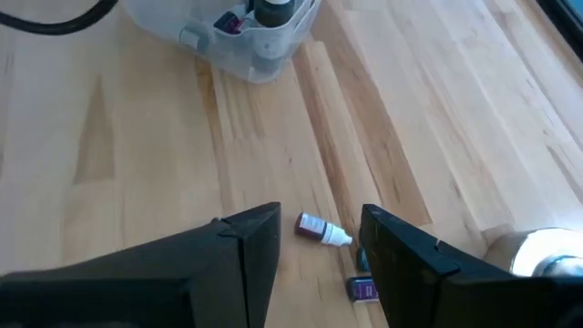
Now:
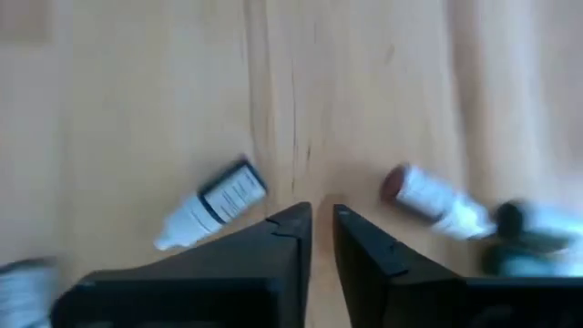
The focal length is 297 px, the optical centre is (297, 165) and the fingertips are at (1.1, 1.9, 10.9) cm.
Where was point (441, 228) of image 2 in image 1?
[325, 241]
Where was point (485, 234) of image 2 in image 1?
[349, 241]
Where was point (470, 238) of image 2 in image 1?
[342, 245]
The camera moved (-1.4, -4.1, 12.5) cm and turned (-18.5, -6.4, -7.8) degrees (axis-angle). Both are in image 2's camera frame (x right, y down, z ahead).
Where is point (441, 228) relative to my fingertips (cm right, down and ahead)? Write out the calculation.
Same point in image 1: (325, 241)
Lens distortion: small
Without the rotation = (325, 241) rotated by (18.5, 6.4, 7.8) degrees = (354, 149)
Parallax in x = 354 - 441 = -87 px
Pixels from centre = 354 - 297 = 57 px
Depth = (focal length × move right - pixels from centre × move ahead) / parallax = (297 × (-1.4) - 57 × 12.5) / (-87) = (-415.8 - 712.5) / (-87) = -1128.3 / (-87) = 13.0 cm
Right of the camera = (x - centre x) × depth / focal length = (441 - 297) × 13.0 / 297 = 6.3 cm
Down from the camera = (y - centre y) × depth / focal length = (228 - 165) × 13.0 / 297 = 2.8 cm
Offset = (right, down, depth) - fingertips = (6.3, 2.8, 13.0) - (1.1, 1.9, 10.9) = (5.2, 0.9, 2.1) cm
Would the fingertips close on that exact spot? no
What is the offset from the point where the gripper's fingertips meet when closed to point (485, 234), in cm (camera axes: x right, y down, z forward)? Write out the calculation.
Same point in image 1: (349, 241)
Lens distortion: small
Without the rotation = (349, 241) rotated by (18.5, 6.4, 7.8) degrees = (378, 153)
Parallax in x = 378 - 485 = -107 px
Pixels from centre = 378 - 297 = 81 px
Depth = (focal length × move right - pixels from centre × move ahead) / parallax = (297 × (-1.4) - 81 × 12.5) / (-107) = (-415.8 - 1012.5) / (-107) = -1428.3 / (-107) = 13.3 cm
Right of the camera = (x - centre x) × depth / focal length = (485 - 297) × 13.3 / 297 = 8.4 cm
Down from the camera = (y - centre y) × depth / focal length = (234 - 165) × 13.3 / 297 = 3.1 cm
Offset = (right, down, depth) - fingertips = (8.4, 3.1, 13.3) - (1.1, 1.9, 10.9) = (7.3, 1.2, 2.4) cm
Would the fingertips close on that exact spot? no
